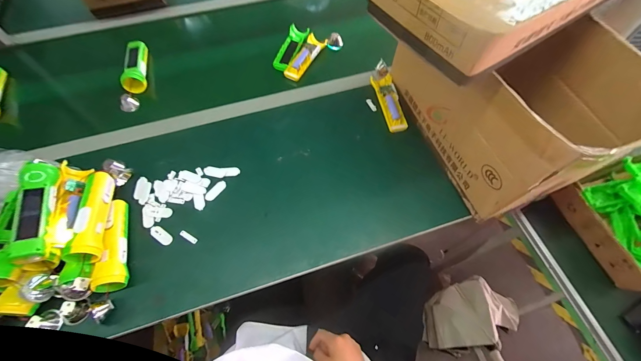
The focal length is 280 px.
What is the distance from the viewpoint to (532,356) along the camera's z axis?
3.635ft

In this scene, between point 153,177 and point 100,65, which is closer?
point 153,177

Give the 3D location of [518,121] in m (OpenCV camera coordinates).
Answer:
(0.281, -0.084, 0.399)

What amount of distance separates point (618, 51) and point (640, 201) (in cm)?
30.8

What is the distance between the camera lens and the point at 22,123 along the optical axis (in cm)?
73.2

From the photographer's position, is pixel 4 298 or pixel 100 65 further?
pixel 100 65

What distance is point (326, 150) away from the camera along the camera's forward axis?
646mm

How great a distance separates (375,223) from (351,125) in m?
0.236

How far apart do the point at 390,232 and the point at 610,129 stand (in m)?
0.409

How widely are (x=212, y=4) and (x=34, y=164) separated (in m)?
0.726

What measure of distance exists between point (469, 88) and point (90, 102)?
2.965 feet

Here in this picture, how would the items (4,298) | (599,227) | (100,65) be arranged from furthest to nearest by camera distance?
(100,65)
(599,227)
(4,298)

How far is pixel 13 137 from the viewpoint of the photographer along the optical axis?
0.722 meters

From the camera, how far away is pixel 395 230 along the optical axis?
59.4 cm

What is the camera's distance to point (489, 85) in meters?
0.416

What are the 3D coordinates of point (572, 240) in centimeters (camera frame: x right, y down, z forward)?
(58.3, 13.9, 65.1)

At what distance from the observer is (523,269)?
130.9cm

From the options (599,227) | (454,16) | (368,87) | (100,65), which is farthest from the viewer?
(100,65)

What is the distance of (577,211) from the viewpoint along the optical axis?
22.34 inches

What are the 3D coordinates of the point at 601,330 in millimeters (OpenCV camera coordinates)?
(530, 283, 530)

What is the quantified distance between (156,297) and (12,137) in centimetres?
63.6

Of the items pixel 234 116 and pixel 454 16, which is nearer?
pixel 454 16

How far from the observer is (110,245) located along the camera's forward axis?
1.643 ft
